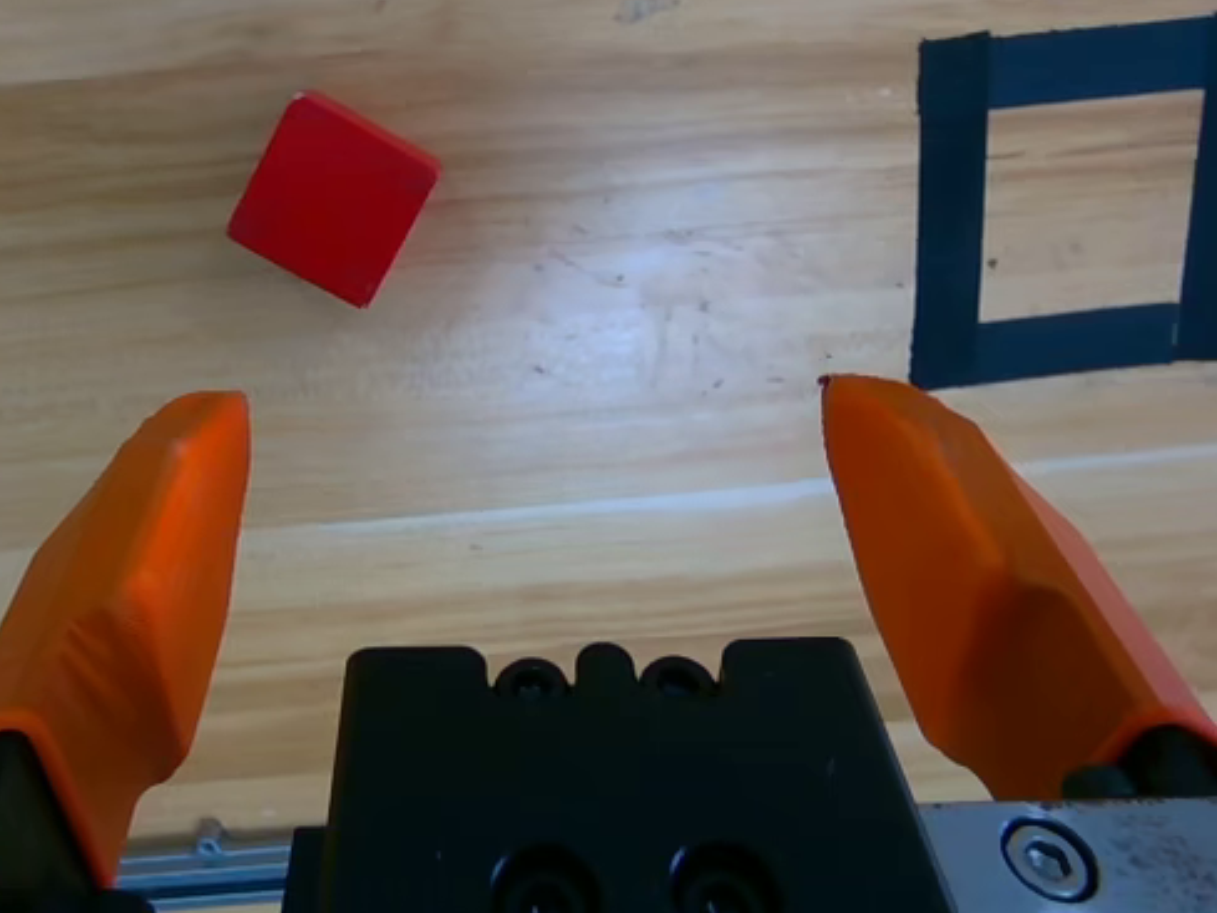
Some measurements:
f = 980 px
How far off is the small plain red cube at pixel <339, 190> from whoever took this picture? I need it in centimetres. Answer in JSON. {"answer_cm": 24.1}
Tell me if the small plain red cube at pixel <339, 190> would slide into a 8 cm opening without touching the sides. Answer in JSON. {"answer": true}
